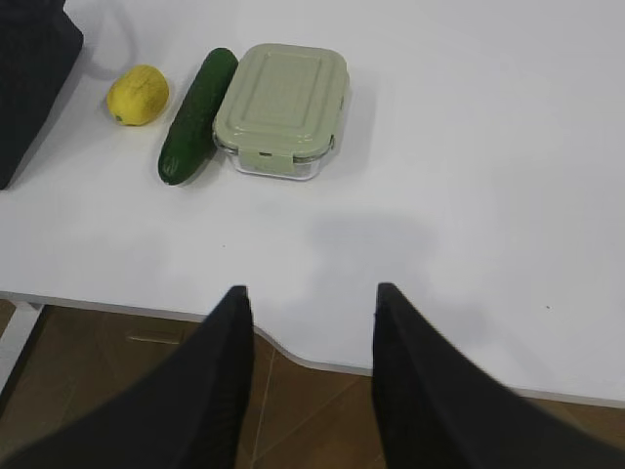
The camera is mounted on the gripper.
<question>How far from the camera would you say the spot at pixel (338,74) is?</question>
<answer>44.0 cm</answer>
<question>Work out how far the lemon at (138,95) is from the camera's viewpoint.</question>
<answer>46.2 cm</answer>
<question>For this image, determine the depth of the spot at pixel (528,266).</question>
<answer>38.5 cm</answer>
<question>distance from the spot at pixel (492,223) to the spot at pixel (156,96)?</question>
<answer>33.7 cm</answer>
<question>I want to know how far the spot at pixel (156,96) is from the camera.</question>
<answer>47.4 cm</answer>
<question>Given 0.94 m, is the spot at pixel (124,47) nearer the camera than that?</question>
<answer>yes</answer>
